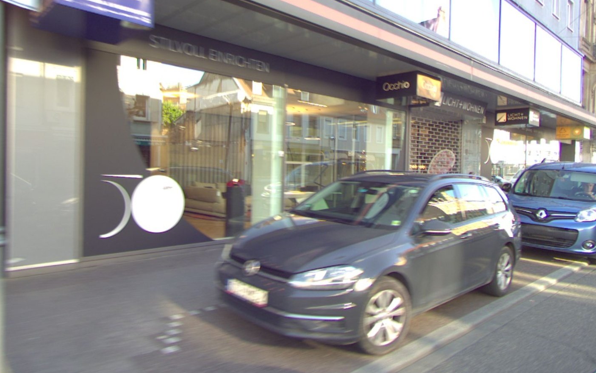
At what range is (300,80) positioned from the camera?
8.28 m

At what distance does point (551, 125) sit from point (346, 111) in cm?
1207

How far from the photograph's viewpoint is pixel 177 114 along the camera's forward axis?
12087 millimetres

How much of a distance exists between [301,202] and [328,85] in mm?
4592

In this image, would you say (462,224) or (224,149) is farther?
(224,149)

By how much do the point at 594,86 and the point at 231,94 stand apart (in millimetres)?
24561

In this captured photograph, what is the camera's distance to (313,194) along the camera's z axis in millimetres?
5109

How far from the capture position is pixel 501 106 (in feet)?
47.2

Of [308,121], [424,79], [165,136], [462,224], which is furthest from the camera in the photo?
[308,121]

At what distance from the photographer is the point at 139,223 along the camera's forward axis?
6.04 meters

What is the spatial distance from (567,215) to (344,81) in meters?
4.79

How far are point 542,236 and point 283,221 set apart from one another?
5810 millimetres

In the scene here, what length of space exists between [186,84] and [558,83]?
16.5 m

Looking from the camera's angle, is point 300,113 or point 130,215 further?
point 300,113

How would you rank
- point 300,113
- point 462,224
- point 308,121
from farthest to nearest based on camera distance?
point 308,121 → point 300,113 → point 462,224

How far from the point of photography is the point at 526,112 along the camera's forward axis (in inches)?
545

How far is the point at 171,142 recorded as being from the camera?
1201 centimetres

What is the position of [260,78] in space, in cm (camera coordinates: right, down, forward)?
(-69, -190, 760)

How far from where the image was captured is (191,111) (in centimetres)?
1251

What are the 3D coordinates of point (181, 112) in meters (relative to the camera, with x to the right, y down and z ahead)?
(-3.48, -2.14, 12.24)

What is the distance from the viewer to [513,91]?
11.9m

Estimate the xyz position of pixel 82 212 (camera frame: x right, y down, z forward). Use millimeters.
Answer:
(-2899, 340, 5417)
